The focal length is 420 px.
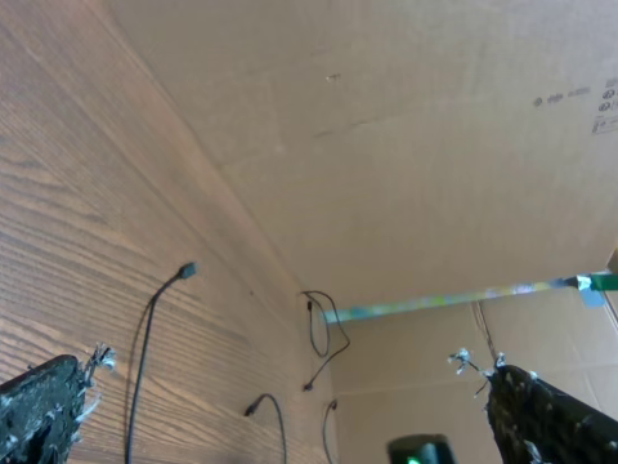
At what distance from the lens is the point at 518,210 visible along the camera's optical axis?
881 mm

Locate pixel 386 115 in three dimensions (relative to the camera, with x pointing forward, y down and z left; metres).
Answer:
(0.655, -0.181, -0.120)

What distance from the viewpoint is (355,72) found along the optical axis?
58.6 cm

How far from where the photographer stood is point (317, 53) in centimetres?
55.6

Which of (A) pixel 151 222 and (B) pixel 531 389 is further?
(A) pixel 151 222

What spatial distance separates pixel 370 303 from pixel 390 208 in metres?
0.447

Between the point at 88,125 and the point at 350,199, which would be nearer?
the point at 88,125

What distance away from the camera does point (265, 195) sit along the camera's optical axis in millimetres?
790

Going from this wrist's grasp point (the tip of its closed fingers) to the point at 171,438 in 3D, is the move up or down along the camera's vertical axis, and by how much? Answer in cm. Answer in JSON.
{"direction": "down", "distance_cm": 17.8}

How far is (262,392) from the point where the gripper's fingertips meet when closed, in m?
0.632

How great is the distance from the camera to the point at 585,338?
1090 millimetres

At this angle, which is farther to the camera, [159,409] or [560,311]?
[560,311]

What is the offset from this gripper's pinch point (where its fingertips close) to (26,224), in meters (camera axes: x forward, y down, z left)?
(0.207, -0.039, 0.207)

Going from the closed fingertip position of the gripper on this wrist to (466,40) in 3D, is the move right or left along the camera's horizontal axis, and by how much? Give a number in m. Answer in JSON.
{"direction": "right", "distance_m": 0.213}

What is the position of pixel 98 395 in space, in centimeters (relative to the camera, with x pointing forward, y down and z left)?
(33.8, 13.5, 17.5)

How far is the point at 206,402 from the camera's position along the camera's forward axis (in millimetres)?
504

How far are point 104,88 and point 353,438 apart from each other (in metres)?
1.028

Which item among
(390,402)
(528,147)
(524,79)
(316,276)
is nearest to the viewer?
(524,79)

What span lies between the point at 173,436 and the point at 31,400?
1.323 ft

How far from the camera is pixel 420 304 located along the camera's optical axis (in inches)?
49.00

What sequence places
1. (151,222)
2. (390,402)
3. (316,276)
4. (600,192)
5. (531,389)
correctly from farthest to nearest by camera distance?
1. (390,402)
2. (316,276)
3. (600,192)
4. (151,222)
5. (531,389)

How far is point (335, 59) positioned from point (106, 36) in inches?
11.20

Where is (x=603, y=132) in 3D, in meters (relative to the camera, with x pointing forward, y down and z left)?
(0.710, -0.166, -0.488)

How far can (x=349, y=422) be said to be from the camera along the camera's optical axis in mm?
1135

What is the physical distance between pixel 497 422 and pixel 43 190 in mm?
352

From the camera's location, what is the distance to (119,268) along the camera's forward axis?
0.396 m

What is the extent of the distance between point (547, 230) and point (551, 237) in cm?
4.5
